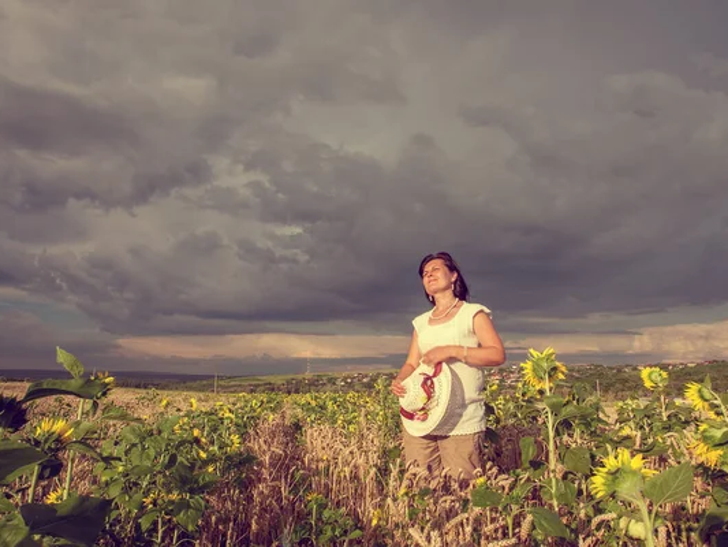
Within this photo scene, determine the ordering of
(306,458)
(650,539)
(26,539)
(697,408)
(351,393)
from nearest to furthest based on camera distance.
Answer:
(26,539), (650,539), (697,408), (306,458), (351,393)

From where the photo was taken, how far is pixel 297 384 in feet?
88.1

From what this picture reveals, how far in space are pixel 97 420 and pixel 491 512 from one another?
8.55ft

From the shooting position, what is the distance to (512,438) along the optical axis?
6640 millimetres

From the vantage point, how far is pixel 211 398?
63.7 feet

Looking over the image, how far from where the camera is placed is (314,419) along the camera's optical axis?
33.0 feet

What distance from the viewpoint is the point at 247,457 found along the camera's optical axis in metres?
4.22

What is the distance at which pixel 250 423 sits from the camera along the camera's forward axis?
7498 millimetres

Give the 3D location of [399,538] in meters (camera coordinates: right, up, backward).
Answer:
(0.21, -1.54, -3.25)

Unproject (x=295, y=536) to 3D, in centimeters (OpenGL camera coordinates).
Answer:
(-40, -156, -329)

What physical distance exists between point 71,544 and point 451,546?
1951 mm

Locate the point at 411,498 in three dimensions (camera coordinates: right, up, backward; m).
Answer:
(0.32, -1.49, -3.69)

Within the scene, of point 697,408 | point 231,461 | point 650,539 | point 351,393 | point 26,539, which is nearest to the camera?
point 26,539

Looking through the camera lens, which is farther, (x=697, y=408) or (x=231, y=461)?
(x=231, y=461)

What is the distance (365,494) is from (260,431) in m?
3.91

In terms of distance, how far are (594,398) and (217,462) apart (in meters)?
3.16

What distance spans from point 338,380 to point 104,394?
1586 centimetres

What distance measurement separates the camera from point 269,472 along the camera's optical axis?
16.3ft

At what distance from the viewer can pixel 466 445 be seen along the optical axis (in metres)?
4.47

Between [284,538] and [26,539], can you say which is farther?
[284,538]

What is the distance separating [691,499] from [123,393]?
81.1 feet

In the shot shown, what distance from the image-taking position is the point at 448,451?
453 centimetres
